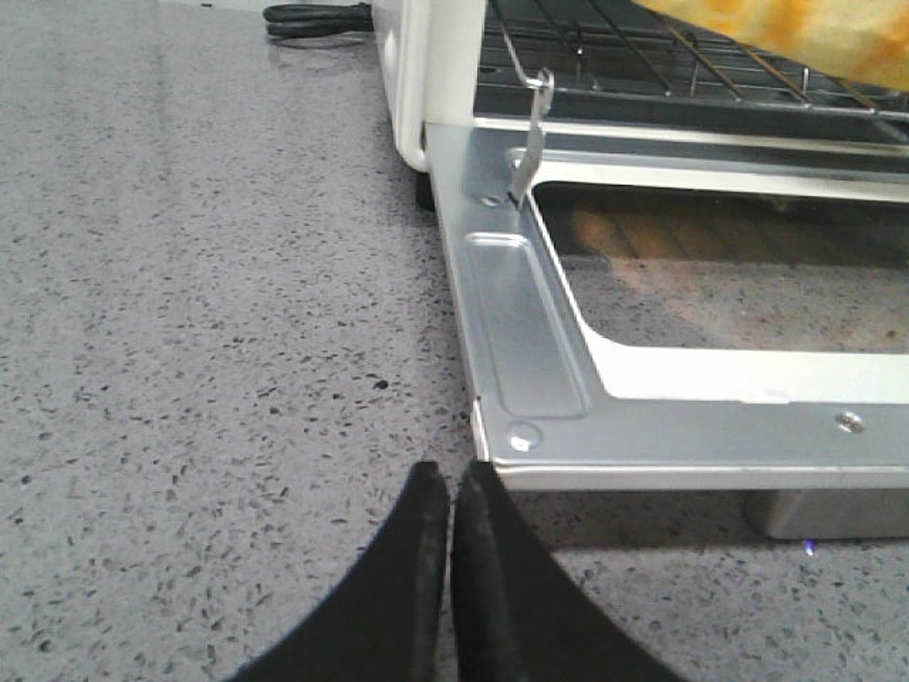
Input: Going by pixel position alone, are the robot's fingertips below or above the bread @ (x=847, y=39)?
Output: below
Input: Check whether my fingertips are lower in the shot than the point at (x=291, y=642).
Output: no
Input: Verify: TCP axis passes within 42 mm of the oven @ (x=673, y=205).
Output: no
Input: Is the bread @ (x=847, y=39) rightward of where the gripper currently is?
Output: yes
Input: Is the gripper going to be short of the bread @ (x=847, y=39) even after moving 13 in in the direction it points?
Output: no
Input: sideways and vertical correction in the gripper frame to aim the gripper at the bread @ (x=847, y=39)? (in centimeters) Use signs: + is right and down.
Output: 13.0, -7.5
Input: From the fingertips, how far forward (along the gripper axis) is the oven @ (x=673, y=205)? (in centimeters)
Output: 20.7
